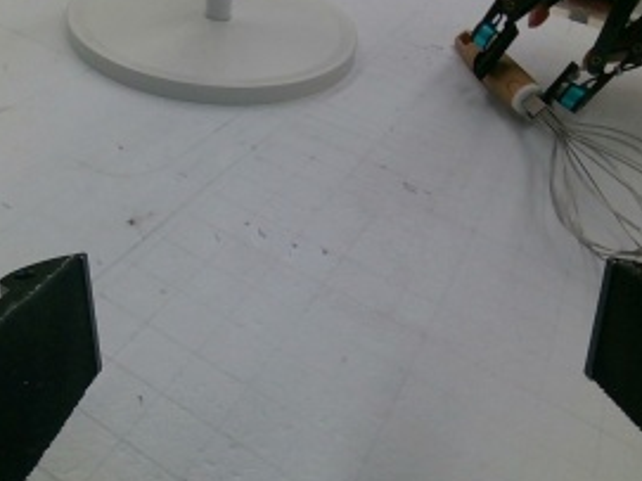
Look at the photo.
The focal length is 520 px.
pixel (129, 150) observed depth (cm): 26.7
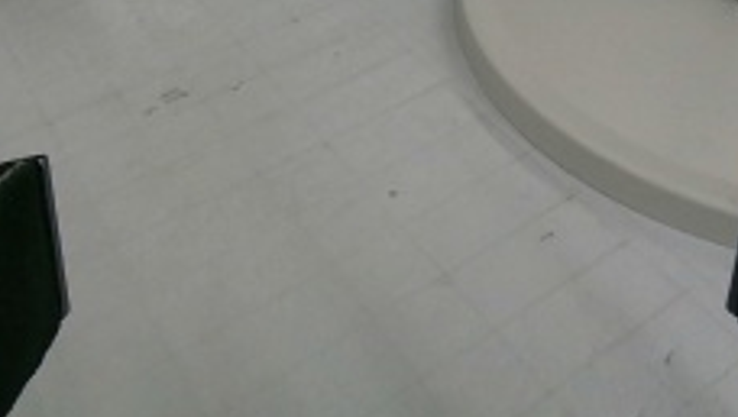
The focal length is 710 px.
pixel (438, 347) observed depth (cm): 17.8
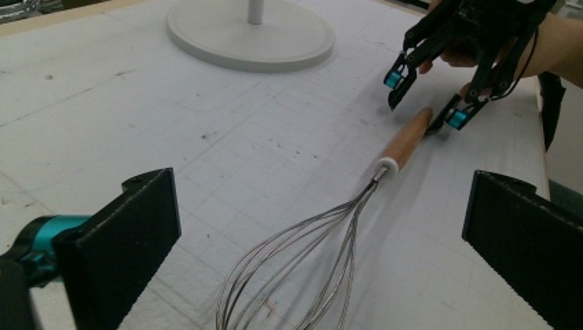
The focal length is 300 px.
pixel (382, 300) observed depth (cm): 16.6
